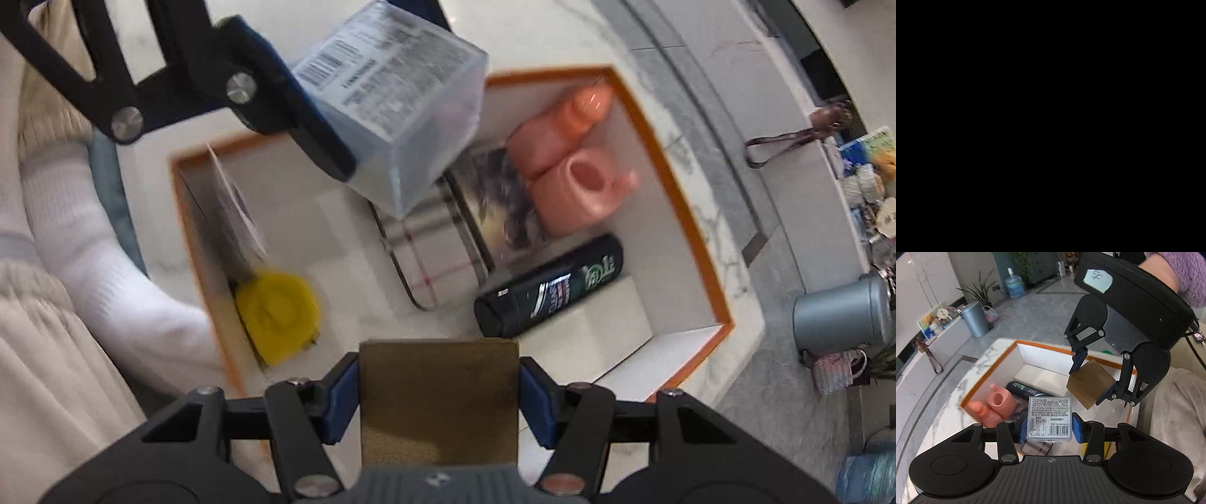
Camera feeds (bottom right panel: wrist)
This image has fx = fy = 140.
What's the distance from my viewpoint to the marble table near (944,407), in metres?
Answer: approx. 0.413 m
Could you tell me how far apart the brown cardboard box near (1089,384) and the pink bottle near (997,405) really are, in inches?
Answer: approx. 8.2 in
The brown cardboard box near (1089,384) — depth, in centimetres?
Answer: approx. 20.6 cm
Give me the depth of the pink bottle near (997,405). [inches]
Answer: approx. 12.0 in
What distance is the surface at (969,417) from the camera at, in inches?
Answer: approx. 14.7 in
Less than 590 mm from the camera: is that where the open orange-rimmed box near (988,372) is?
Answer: yes
